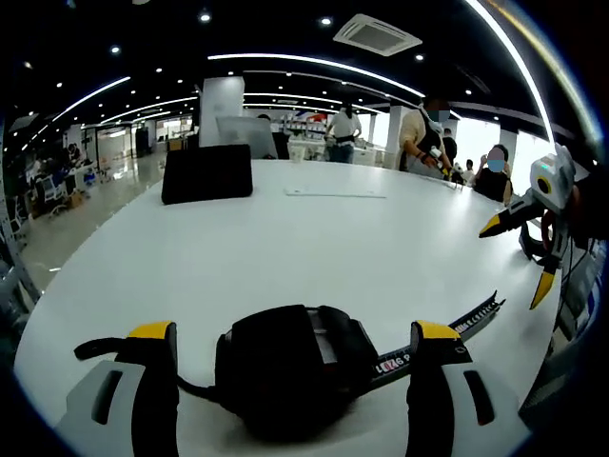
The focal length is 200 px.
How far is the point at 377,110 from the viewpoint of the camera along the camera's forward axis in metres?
4.984

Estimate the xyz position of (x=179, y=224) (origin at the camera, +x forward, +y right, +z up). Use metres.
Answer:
(0.325, -0.224, 0.015)

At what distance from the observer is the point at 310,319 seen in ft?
0.263

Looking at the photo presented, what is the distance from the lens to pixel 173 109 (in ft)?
13.620

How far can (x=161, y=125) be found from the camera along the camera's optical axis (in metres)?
4.130

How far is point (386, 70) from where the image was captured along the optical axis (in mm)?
2866

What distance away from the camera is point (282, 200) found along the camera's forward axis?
46.7 centimetres

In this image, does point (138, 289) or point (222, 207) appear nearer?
point (138, 289)

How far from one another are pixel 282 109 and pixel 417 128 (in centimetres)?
502.8

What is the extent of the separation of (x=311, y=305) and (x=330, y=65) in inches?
182.08

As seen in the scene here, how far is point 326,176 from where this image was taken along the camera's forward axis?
28.84 inches

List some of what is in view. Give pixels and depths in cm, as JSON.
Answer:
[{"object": "tape measure", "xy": [290, 366], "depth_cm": 6.3}]

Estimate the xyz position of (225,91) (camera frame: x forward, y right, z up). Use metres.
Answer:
(3.325, -1.619, 2.995)

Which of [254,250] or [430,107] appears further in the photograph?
[430,107]

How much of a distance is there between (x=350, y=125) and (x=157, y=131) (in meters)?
5.316

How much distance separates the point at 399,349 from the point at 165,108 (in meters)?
6.731

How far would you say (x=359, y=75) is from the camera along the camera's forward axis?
3.456 m

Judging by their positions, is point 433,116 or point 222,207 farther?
point 433,116
